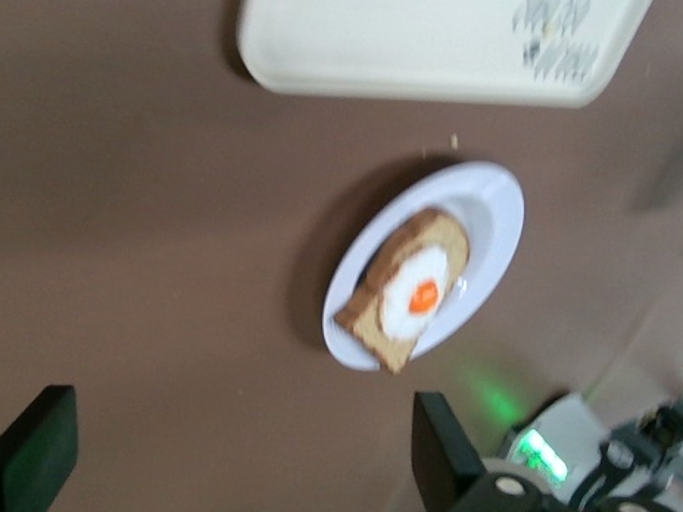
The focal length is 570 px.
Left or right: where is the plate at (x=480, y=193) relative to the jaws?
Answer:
Should be right.
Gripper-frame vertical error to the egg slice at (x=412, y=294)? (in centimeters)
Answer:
Go 4.1 cm down.
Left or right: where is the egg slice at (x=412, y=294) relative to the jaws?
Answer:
Should be right.
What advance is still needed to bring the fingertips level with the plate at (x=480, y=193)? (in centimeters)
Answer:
32.8 cm ahead.
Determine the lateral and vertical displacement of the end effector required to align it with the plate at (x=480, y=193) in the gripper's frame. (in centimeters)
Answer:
It's 18.0 cm right and 4.5 cm up in the gripper's frame.
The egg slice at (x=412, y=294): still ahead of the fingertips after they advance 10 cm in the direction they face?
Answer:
Yes.
